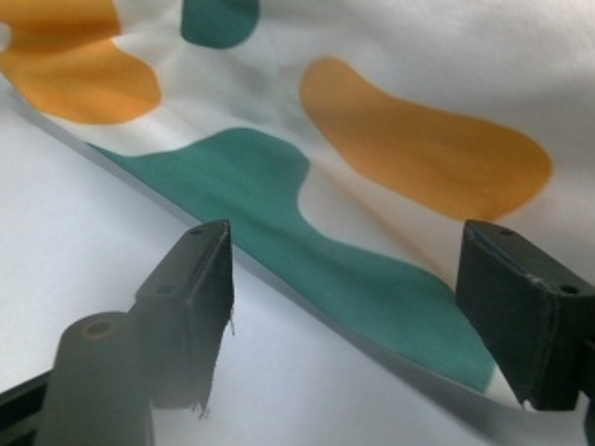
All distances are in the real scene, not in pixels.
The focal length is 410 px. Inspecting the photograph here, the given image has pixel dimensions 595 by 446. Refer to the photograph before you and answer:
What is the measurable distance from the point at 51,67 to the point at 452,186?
21.1 centimetres

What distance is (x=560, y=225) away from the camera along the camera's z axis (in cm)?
9.2

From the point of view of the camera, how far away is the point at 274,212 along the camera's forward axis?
0.17 meters

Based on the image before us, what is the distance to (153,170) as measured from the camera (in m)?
0.19

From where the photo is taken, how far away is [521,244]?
0.273 feet

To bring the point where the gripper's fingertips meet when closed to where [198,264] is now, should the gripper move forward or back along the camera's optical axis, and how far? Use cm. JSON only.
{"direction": "back", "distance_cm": 3.3}

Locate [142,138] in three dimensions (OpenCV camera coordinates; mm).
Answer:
(-76, -41, 200)

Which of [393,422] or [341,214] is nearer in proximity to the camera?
[393,422]

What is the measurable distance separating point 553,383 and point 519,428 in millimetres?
79

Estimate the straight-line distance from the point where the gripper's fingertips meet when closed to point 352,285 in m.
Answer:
0.04

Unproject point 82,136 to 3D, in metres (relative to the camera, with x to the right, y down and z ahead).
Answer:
(-0.109, -0.044, 0.208)

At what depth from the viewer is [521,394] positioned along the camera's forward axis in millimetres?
74

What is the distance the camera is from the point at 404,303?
0.464 ft

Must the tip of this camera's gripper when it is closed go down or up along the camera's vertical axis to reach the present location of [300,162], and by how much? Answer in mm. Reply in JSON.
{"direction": "up", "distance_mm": 33}

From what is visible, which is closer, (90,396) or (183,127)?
(90,396)

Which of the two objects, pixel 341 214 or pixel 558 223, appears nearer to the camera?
pixel 558 223

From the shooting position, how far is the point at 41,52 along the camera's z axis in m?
0.21

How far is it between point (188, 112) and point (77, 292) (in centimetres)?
9.7

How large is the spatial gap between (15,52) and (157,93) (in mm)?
81

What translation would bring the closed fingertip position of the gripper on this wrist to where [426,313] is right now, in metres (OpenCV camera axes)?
(0.029, 0.023, 0.017)

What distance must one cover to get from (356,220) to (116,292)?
0.10 meters

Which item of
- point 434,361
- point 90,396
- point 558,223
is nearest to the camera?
point 90,396

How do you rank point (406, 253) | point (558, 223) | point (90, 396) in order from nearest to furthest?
point (90, 396) < point (558, 223) < point (406, 253)

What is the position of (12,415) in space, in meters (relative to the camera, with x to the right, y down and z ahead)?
(-0.042, 0.029, 0.061)

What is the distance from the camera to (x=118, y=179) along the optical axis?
20.4 cm

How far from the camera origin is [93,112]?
0.691 ft

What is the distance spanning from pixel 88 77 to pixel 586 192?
22.4 centimetres
